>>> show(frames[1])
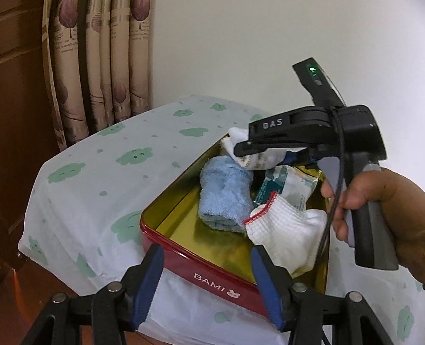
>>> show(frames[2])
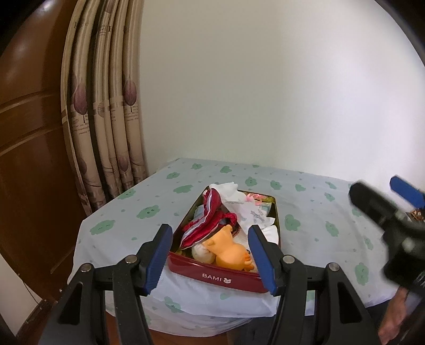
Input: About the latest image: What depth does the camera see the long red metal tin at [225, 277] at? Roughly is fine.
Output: The photo places the long red metal tin at [225, 277] at a depth of 8 inches.
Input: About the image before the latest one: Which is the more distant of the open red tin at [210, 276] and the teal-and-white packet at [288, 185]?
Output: Between the teal-and-white packet at [288, 185] and the open red tin at [210, 276], the one that lies farther from the camera is the teal-and-white packet.
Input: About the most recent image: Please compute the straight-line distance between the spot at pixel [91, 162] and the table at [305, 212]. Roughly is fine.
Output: Between the spot at pixel [91, 162] and the table at [305, 212], the distance is 32 inches.
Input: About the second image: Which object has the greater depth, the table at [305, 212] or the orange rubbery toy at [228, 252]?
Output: Given the table at [305, 212] and the orange rubbery toy at [228, 252], the farther one from the lens is the table.
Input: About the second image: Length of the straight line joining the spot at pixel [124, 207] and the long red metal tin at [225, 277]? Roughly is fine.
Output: A string stretched from the spot at pixel [124, 207] to the long red metal tin at [225, 277] would measure 13 inches.
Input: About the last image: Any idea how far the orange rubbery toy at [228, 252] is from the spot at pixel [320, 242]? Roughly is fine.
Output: A string stretched from the orange rubbery toy at [228, 252] to the spot at pixel [320, 242] would measure 9 inches.
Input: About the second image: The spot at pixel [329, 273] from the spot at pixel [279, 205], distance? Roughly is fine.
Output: Taking depth into account, the spot at pixel [329, 273] and the spot at pixel [279, 205] are 16 inches apart.
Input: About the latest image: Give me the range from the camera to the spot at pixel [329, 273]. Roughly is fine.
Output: Measured from the camera, the spot at pixel [329, 273] is 2 inches away.
